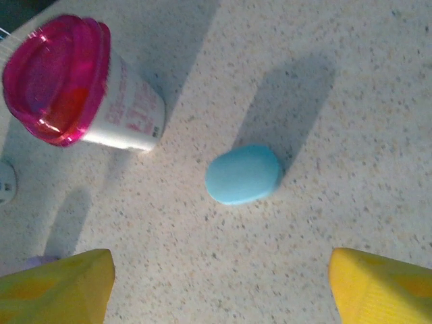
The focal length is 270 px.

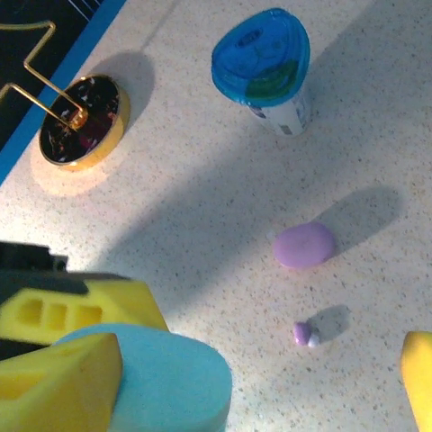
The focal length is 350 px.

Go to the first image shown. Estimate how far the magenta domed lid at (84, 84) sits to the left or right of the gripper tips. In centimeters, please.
It comes to 8.9 centimetres to the left.
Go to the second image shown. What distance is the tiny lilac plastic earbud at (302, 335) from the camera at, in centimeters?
Roughly 32.3 centimetres from the viewpoint.
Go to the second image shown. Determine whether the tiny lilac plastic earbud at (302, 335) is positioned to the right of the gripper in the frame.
Yes
